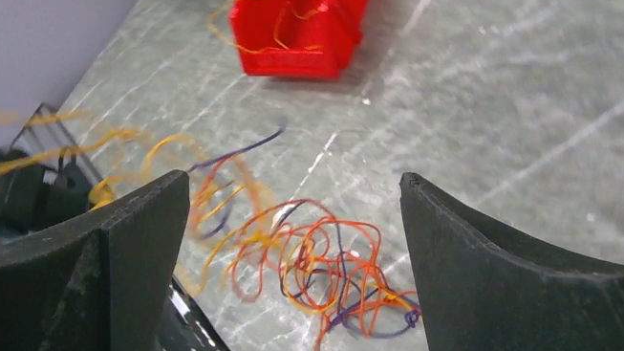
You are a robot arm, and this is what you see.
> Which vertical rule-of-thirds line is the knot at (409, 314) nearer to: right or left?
right
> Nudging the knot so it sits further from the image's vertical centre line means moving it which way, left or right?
right
